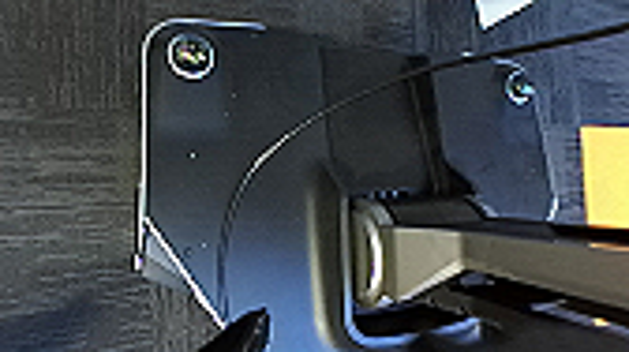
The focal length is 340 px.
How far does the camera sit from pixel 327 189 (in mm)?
434

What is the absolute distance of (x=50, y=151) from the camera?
59.4cm

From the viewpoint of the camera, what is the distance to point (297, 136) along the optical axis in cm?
45.1

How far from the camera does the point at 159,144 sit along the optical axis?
1.289ft

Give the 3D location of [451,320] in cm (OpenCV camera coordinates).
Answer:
(19.0, 18.1, 45.0)

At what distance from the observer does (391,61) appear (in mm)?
583

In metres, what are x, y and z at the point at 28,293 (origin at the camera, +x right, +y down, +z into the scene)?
(-0.483, 0.186, 0.570)

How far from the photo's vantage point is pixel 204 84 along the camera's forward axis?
42.1 centimetres

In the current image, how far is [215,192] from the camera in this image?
1.326 feet

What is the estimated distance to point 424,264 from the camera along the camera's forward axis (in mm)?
301

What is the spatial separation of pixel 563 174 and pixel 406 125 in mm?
800

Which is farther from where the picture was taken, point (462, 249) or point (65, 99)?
point (65, 99)

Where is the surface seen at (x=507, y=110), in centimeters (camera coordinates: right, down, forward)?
(34.8, -13.2, 59.0)

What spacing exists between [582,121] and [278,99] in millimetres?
1146

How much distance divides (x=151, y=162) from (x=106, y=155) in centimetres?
30.8

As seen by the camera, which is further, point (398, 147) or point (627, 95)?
point (627, 95)

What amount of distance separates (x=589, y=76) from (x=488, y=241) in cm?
128.1

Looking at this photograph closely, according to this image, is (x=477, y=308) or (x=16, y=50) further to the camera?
(x=16, y=50)

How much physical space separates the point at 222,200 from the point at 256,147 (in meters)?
0.08

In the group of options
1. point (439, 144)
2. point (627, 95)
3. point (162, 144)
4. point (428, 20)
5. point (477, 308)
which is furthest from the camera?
point (627, 95)

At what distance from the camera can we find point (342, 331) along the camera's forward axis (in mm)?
408

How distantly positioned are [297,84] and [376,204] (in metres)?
0.20

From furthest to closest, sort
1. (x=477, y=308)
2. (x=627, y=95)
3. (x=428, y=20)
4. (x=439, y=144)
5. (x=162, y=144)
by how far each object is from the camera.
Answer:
(x=627, y=95)
(x=428, y=20)
(x=439, y=144)
(x=162, y=144)
(x=477, y=308)
